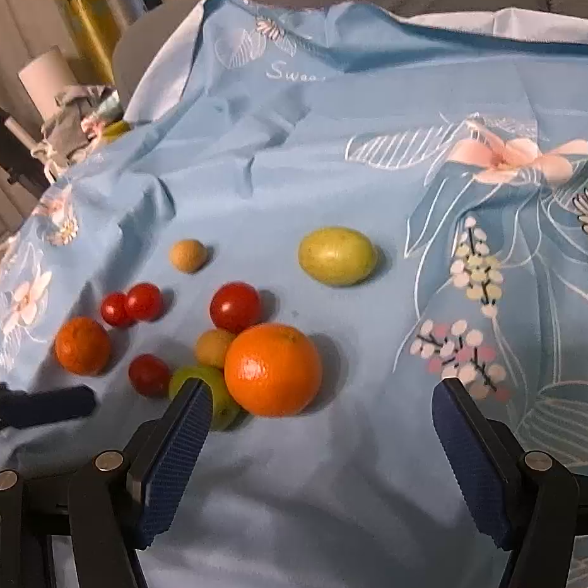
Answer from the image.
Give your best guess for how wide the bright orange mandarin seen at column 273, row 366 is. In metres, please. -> around 0.044 m
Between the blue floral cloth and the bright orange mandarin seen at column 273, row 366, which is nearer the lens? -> the blue floral cloth
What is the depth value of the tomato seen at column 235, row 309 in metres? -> around 0.218 m
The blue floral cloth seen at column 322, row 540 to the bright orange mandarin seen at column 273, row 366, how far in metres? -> around 0.076 m
